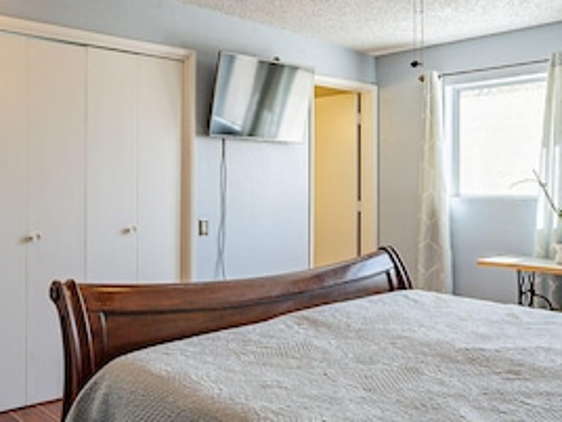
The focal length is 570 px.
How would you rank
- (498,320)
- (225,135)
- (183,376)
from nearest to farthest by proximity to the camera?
(183,376) < (498,320) < (225,135)

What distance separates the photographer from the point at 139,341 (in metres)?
1.80

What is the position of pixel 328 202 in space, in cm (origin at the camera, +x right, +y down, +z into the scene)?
(38, -9, 577)

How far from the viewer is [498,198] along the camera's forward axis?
5033mm

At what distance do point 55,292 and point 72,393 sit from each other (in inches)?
12.3

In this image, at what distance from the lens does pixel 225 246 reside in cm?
409

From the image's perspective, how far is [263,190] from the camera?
4.37m

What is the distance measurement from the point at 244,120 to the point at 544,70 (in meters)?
2.26

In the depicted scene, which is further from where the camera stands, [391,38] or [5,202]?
[391,38]

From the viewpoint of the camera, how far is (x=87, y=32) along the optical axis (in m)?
3.08

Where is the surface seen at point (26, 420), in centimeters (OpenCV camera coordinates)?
(-132, 110, 278)

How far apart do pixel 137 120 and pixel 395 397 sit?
2440 millimetres

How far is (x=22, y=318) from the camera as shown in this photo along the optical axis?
2.89 meters

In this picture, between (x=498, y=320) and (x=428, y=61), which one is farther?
(x=428, y=61)

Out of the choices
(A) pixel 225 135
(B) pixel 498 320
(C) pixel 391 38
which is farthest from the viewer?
(C) pixel 391 38

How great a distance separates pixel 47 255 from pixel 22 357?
1.88ft

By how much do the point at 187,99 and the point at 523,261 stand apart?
8.33 feet

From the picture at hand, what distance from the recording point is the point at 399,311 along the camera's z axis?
8.13ft

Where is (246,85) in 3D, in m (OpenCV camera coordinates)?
(-0.27, -0.88, 4.00)

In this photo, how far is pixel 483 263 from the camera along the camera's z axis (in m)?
4.46

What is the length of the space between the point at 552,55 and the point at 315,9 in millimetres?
1750

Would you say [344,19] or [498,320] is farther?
[344,19]

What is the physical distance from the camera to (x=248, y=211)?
14.0ft
